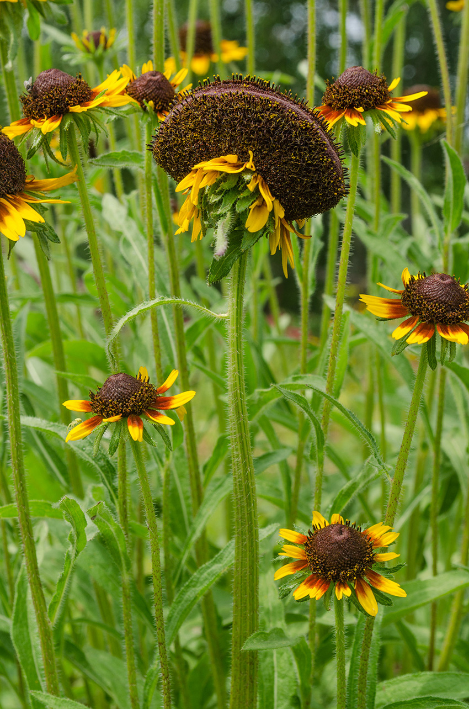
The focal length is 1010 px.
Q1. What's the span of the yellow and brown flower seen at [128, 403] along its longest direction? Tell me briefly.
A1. Around 4.7cm long.

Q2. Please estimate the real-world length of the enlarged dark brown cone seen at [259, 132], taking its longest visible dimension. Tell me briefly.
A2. Probably 6.6cm.

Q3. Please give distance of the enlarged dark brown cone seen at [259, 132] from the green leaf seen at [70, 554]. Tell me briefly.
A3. Just about 18.3cm.

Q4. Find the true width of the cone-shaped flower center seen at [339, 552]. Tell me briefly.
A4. About 2.5cm, judging by the image.

